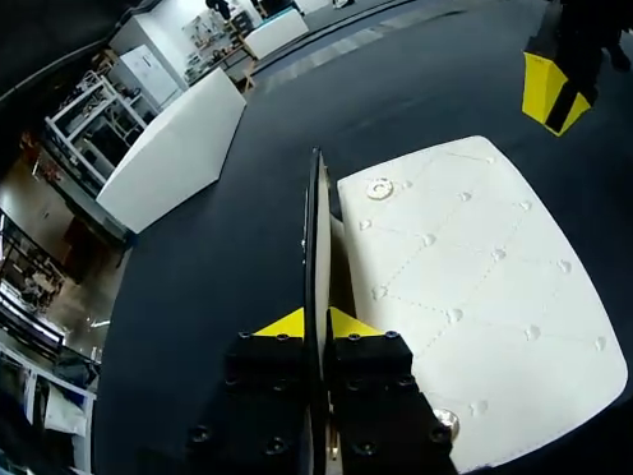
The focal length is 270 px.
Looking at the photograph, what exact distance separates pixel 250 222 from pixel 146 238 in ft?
1.149

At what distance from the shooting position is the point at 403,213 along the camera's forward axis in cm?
15.7

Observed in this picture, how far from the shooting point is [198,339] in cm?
27.4

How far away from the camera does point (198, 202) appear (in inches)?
18.48

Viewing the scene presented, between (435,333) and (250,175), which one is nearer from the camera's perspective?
(435,333)

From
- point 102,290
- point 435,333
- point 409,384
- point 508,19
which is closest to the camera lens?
point 409,384

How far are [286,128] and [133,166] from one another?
0.315 meters

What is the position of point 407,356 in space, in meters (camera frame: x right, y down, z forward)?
(0.026, 0.035, 0.071)

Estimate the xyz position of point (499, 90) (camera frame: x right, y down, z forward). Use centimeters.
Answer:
(24.3, -18.8, 25.5)

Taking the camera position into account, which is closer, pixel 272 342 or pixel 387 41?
pixel 272 342

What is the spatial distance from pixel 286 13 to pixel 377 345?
5.315 ft

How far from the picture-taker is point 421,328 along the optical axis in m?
0.113

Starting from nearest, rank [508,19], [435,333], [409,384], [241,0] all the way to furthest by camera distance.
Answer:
1. [409,384]
2. [435,333]
3. [508,19]
4. [241,0]

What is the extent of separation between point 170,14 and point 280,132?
5.986 m

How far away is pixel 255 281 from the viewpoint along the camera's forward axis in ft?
0.924

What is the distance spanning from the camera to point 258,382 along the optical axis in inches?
2.92

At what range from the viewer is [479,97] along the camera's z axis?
267 mm

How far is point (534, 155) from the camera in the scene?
0.190 meters

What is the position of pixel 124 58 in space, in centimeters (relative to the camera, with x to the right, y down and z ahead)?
(-345.3, -307.8, 306.4)

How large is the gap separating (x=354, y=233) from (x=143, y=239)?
1.817 ft

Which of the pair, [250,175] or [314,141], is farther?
[250,175]

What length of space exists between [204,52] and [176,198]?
554.3 centimetres

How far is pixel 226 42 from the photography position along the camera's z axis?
409.8cm
